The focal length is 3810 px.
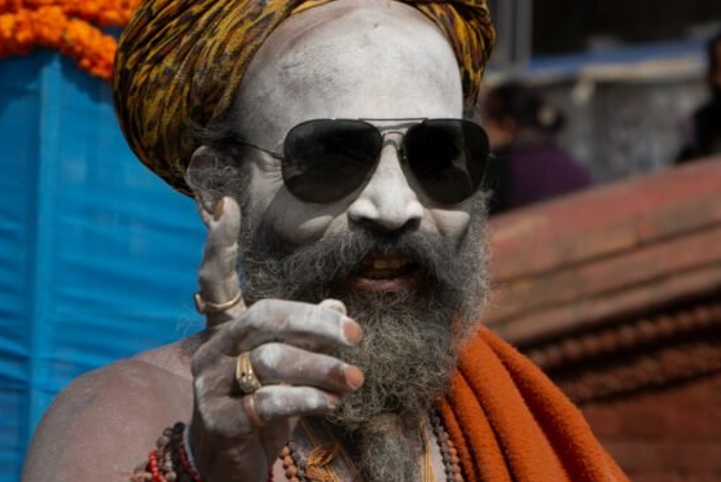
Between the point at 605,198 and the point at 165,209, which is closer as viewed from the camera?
the point at 165,209

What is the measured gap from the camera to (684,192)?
12486 millimetres

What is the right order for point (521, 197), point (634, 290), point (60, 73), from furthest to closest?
point (521, 197) → point (634, 290) → point (60, 73)

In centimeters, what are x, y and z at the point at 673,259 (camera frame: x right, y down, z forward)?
(102, 6, 1238)

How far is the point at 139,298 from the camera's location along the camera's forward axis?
22.0 ft

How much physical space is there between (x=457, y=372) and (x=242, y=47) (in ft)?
2.35

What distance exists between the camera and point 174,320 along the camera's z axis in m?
6.79

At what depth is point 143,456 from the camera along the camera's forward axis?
491cm

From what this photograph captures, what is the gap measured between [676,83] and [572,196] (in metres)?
10.6

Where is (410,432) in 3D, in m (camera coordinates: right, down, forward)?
(0.07, 0.28, 5.56)

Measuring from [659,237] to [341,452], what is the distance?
23.2 ft

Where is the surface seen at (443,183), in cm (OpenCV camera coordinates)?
(11, -8, 526)

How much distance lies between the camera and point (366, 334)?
5.24 metres

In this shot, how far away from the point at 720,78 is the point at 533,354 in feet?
5.27

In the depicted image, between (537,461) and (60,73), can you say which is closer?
(537,461)

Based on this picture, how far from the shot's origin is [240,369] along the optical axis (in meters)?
3.97

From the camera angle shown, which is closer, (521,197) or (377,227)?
(377,227)

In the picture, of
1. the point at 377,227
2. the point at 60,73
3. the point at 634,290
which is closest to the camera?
the point at 377,227

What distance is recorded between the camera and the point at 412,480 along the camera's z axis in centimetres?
543

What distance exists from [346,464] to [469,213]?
0.40 metres

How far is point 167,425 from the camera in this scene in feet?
16.6

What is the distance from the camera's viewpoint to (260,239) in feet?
17.6

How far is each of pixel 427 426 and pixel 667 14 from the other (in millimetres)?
25052
